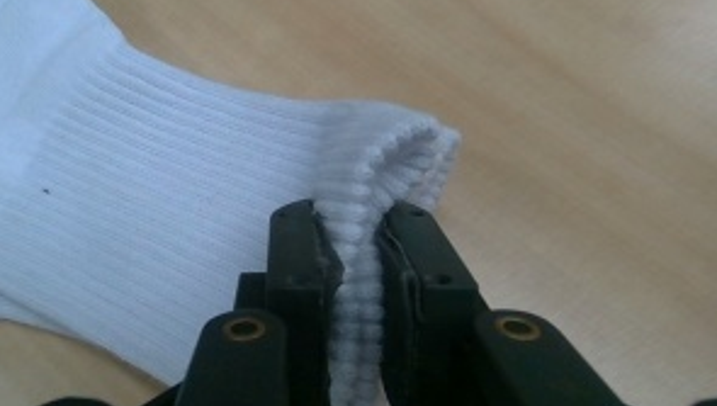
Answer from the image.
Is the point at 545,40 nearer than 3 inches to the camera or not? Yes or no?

no

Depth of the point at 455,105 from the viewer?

6.0 inches

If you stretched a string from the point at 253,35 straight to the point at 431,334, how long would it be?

4.6 inches

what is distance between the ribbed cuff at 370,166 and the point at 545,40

3.4 inches

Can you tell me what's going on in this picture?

A black gripper is pinching the edge of a white ribbed fabric item, which looks like a sock, on a light wooden surface.

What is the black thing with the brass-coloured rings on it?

It's a gripper with two jaws.

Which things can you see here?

I can see a white ribbed fabric item, a black two-fingered gripper and a wood-grain surface.

